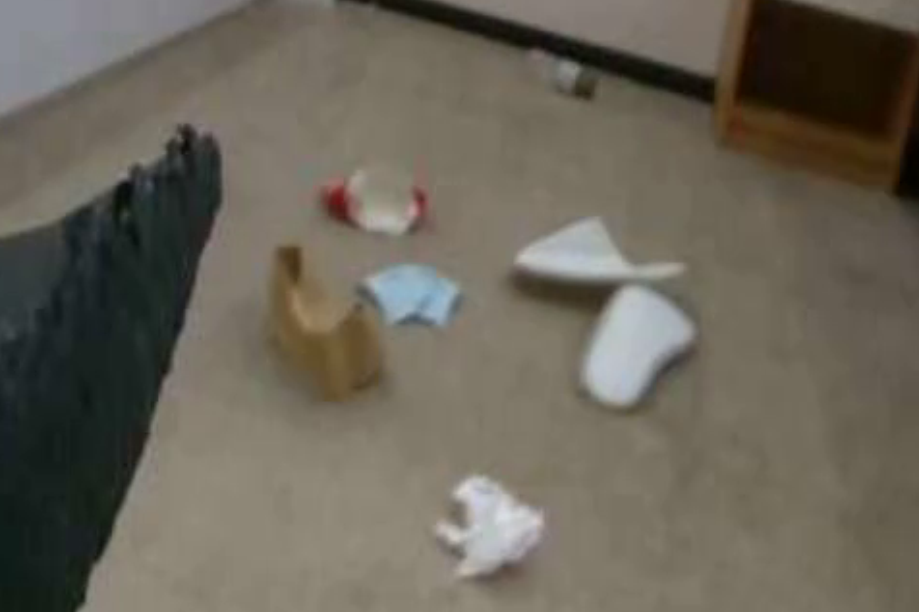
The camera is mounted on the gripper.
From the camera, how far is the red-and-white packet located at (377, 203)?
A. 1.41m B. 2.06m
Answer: A.
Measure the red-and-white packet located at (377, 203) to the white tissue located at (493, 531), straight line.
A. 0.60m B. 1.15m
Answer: A.
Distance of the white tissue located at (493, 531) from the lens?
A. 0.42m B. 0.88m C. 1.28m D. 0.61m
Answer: B.
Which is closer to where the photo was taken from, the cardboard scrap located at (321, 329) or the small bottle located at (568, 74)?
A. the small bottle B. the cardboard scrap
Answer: B.
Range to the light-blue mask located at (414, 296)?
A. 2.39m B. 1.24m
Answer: B.
